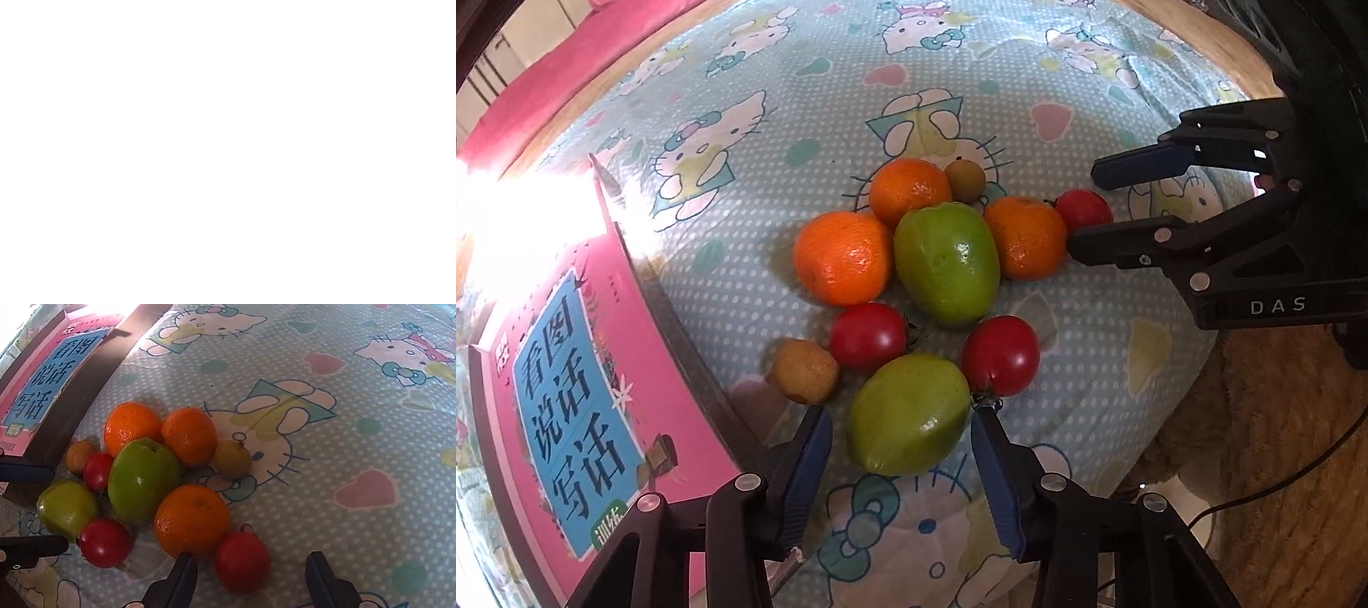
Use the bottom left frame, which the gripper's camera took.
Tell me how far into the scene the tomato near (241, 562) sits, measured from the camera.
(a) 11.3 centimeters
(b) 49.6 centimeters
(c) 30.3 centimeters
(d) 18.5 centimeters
a

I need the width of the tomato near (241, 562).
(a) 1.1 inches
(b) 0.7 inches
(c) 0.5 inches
a

